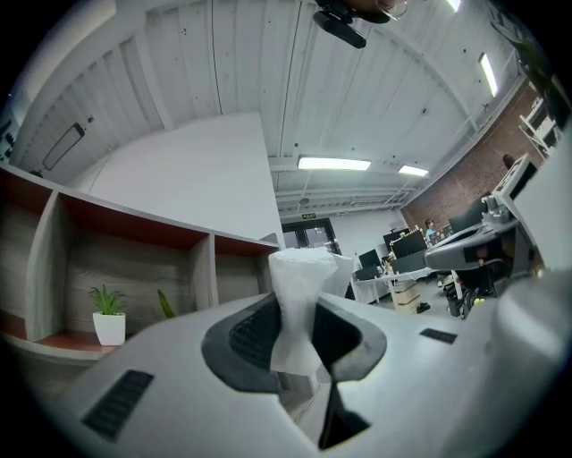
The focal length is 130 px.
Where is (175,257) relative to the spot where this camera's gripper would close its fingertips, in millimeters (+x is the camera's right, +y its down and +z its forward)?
(-300, 23, 172)

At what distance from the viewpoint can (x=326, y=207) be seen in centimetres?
338.8

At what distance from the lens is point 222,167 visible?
78.6cm

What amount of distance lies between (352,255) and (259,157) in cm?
318.5

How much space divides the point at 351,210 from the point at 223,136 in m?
3.36

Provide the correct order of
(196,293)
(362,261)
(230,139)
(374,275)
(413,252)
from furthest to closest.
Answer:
(362,261)
(374,275)
(413,252)
(230,139)
(196,293)

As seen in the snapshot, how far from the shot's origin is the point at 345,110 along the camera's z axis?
1.34 meters

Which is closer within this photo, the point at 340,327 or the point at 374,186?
the point at 340,327

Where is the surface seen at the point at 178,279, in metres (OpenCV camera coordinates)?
(-0.277, 0.130, 0.268)

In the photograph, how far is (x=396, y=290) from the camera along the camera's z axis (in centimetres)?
185.8

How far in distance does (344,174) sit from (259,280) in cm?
255.9

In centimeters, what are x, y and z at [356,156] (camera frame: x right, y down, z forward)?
(118.6, -125.7, 209.2)

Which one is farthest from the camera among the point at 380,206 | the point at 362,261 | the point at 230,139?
the point at 380,206

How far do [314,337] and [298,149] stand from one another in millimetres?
2120

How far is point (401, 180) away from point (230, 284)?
424.2 cm

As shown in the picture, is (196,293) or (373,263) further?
(373,263)

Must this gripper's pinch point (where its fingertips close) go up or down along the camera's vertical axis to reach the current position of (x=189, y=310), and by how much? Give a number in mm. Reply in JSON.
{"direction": "down", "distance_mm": 152}

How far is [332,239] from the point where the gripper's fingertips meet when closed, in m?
3.52

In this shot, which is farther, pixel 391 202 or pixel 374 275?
pixel 391 202

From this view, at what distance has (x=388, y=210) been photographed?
3930 millimetres

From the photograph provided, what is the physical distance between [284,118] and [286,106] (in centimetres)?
14.5

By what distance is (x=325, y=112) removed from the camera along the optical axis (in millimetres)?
1350

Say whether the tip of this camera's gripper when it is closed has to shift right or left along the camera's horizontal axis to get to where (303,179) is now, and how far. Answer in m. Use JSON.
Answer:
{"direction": "right", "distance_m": 0.245}

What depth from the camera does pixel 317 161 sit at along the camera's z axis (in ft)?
5.10

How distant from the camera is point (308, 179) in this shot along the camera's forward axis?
2.31m

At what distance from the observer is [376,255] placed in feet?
7.80

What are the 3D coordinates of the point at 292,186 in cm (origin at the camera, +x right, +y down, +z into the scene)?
(6.3, -76.7, 244.6)
